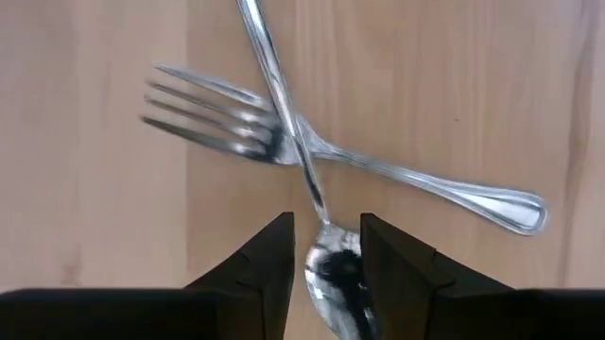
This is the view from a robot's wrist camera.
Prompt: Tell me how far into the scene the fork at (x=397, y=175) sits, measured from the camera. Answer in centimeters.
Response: 14

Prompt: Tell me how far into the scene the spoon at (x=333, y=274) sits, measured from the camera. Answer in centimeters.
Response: 13

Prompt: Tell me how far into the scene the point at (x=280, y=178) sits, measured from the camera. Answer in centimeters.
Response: 13

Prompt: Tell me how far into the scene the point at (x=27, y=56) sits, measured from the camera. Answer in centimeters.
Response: 12

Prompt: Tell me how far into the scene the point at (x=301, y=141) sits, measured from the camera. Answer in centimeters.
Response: 13

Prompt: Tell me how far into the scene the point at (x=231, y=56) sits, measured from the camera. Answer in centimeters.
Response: 13

